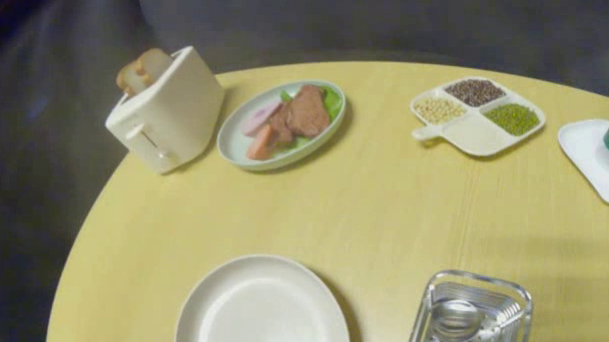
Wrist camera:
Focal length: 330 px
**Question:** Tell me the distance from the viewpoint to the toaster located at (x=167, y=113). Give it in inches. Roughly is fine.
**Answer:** 19 inches

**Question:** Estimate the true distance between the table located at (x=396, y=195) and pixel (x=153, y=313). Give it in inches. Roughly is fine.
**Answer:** 15 inches

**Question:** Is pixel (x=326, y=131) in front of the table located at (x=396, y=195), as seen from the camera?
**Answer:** No

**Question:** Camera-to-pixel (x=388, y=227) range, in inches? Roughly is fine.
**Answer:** 14 inches

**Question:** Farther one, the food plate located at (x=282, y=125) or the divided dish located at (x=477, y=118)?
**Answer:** The food plate

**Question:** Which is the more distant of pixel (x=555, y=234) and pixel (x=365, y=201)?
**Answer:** Pixel (x=365, y=201)

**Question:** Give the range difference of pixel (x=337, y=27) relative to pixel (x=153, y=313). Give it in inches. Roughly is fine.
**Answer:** 10 inches

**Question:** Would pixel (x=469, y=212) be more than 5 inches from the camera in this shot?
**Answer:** Yes

